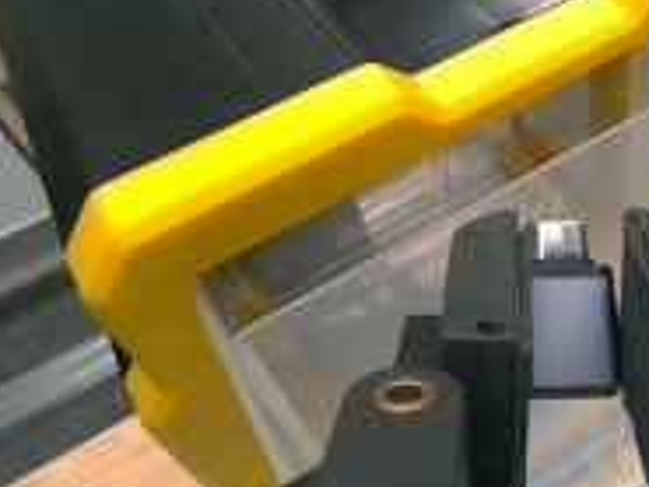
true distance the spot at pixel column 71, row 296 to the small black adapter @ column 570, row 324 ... 145.0 cm
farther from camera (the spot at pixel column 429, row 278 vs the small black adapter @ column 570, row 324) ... The spot at pixel column 429, row 278
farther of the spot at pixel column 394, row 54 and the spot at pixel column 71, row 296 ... The spot at pixel column 71, row 296
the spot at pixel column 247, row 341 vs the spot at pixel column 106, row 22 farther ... The spot at pixel column 106, row 22
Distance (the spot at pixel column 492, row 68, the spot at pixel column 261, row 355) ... 7.7 cm
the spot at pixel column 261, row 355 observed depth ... 15.8 cm
